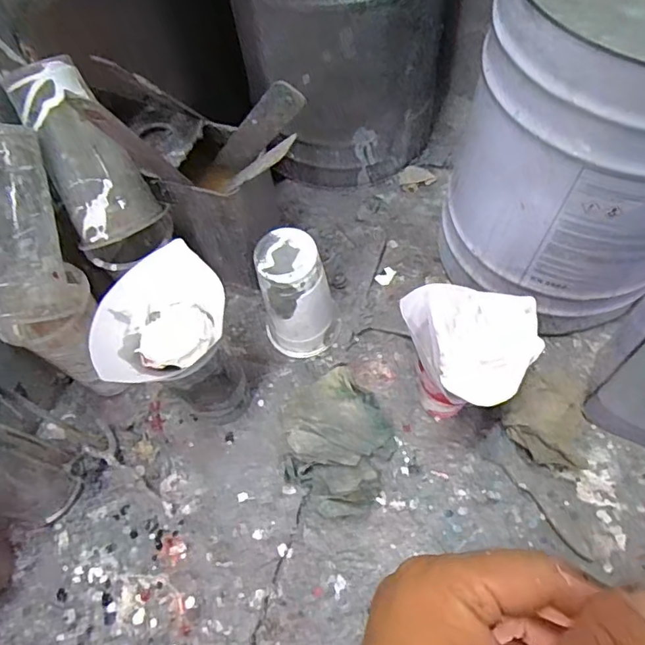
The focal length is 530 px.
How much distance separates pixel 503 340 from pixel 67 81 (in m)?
0.455

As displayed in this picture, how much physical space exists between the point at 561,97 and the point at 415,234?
1.050 feet

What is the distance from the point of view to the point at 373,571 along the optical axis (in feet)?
1.688

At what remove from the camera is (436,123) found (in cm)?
79.7

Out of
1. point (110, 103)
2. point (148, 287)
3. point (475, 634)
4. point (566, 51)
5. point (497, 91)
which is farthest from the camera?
point (110, 103)

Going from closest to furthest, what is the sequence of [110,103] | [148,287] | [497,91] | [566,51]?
[566,51] < [497,91] < [148,287] < [110,103]

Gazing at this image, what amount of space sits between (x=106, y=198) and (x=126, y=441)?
26.4 cm

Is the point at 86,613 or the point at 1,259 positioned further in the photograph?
the point at 86,613

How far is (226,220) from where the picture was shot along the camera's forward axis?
560mm

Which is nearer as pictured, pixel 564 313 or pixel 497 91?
pixel 497 91

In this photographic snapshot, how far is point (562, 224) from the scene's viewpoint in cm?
47.1

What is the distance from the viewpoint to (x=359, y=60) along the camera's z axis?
58.3 cm

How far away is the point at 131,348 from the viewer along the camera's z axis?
18.52 inches

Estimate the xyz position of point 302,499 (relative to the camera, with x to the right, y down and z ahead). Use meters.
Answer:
(-0.021, 0.184, 0.545)

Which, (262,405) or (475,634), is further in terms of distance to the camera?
(262,405)

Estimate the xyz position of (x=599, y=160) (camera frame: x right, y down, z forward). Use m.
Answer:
(0.213, -0.124, 0.405)

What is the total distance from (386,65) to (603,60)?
0.298 meters

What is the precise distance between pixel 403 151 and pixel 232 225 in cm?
30.0

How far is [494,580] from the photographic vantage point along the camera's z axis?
0.589 feet

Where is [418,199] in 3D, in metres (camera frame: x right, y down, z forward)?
(0.133, -0.170, 0.729)

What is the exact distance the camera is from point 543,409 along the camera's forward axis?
1.848ft

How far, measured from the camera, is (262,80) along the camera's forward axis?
65.9cm

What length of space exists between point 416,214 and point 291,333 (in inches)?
10.07
